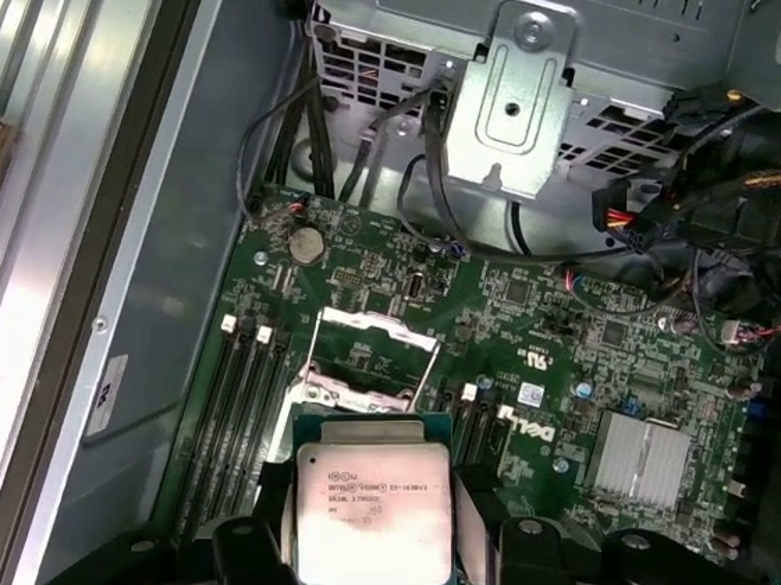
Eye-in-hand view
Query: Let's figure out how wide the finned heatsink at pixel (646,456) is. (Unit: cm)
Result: 4.8
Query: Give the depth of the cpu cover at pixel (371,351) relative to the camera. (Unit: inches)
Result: 12.3
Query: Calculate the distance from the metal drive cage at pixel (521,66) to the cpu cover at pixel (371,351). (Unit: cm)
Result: 16.6
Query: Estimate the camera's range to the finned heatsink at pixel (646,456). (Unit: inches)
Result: 11.5
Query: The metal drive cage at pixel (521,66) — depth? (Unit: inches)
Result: 9.4
